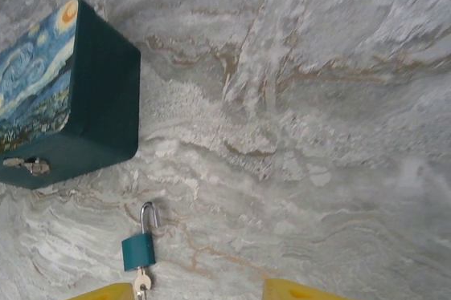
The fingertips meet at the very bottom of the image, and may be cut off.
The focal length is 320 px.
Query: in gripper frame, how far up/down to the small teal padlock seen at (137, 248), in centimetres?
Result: 8.0 centimetres down
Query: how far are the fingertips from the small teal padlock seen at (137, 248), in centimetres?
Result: 15.4 centimetres
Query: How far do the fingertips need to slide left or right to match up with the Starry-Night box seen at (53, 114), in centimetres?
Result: 10.5 centimetres left
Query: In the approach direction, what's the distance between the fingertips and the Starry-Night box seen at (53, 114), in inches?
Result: 6.3 inches
